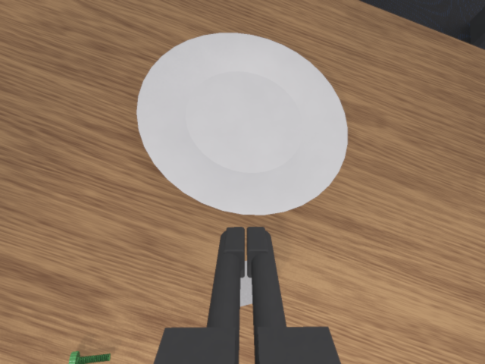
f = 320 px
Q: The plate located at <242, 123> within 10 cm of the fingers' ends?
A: no
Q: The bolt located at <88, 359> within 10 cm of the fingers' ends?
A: no
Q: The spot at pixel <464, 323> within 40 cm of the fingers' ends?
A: yes
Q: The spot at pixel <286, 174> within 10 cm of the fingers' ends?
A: no
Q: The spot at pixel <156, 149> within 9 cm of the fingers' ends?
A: no
